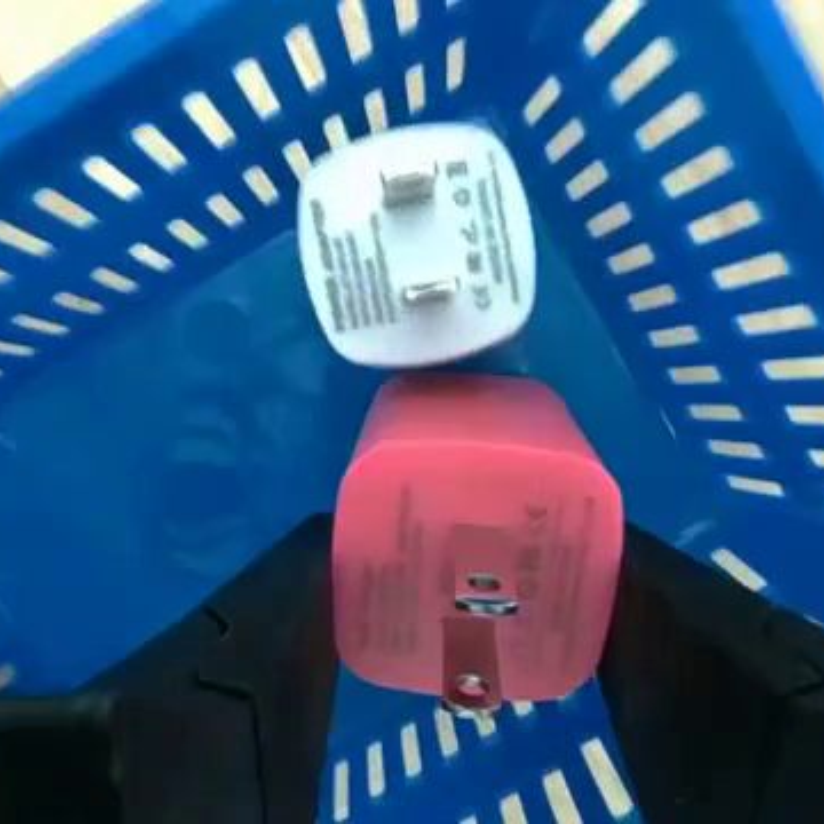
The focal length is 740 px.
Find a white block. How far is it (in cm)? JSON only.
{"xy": [410, 248], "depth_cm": 9.1}
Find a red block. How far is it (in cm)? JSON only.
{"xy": [477, 561], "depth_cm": 8.7}
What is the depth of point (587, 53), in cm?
9.4
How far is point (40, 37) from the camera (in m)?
0.129
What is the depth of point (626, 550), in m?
0.089
